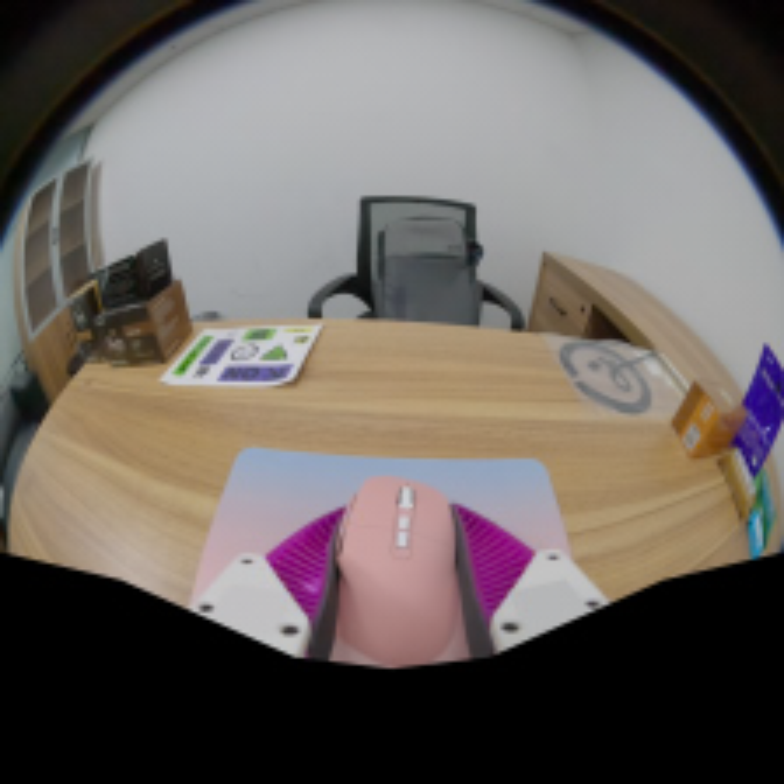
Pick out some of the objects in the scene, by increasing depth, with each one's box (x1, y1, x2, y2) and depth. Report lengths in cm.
- printed sticker sheet: [161, 326, 322, 388]; 36.1 cm
- wooden cabinet: [528, 252, 784, 511]; 76.0 cm
- black mesh office chair: [308, 196, 525, 332]; 90.3 cm

